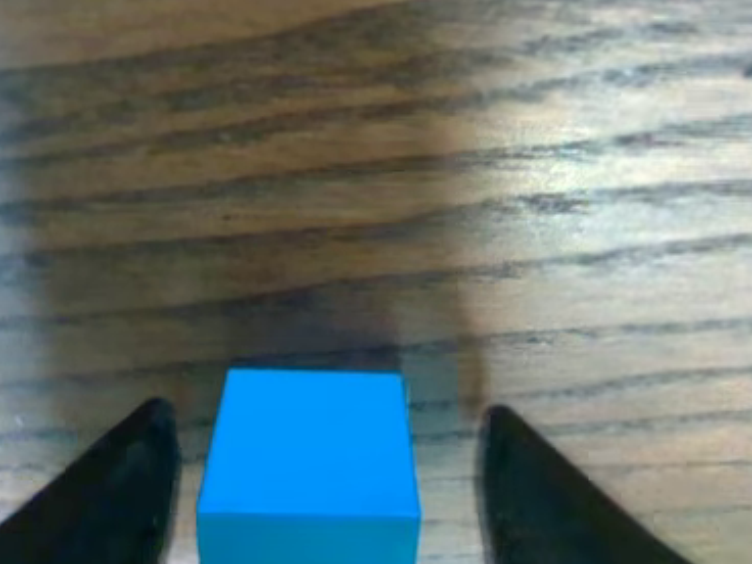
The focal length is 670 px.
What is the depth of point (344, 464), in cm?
8.0
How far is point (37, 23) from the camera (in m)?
0.08
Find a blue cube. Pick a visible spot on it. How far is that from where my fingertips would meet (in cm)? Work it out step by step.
Where the fingertips would meet: at (325, 439), depth ~ 9.9 cm
Blue cube: at (311, 511), depth ~ 7.4 cm
Ahead = object depth - fingertip depth = 7.4 - 9.9 = -2.5 cm
Right of the fingertips ~ -0.2 cm
Down from the fingertips ~ 0.0 cm
Straight-line distance = sqrt(ahead**2 + right**2 + down**2) = sqrt((-2.5)**2 + (-0.2)**2 + 0.0**2) = 2.5 cm
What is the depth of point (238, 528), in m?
0.07
